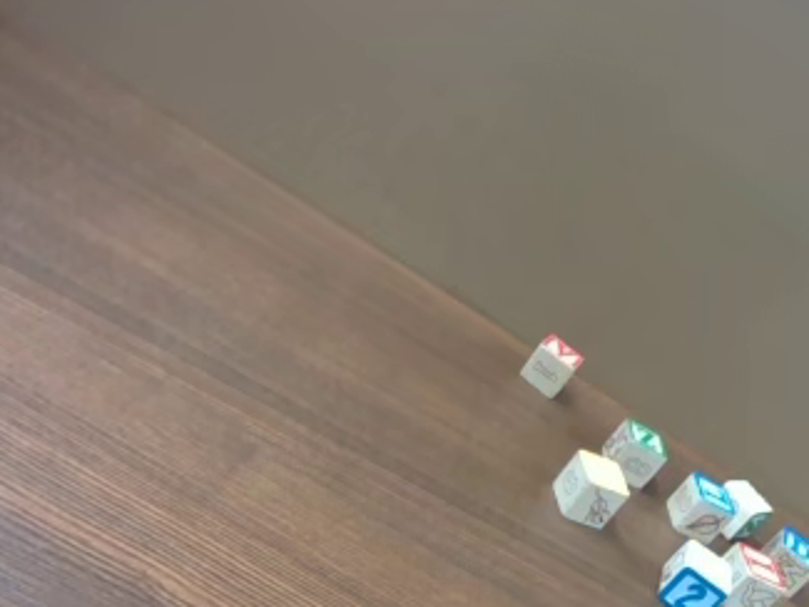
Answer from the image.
1. Looking at this photo, what's the depth of the pale cube at (x=588, y=488)?
Its depth is about 46.4 centimeters.
2. Looking at this photo, what's the depth of the blue-edged cube at (x=693, y=583)?
Its depth is about 45.1 centimeters.
3. I'm about to grab the pale cube at (x=588, y=488). How wide is it?
Around 3.9 centimeters, I'd say.
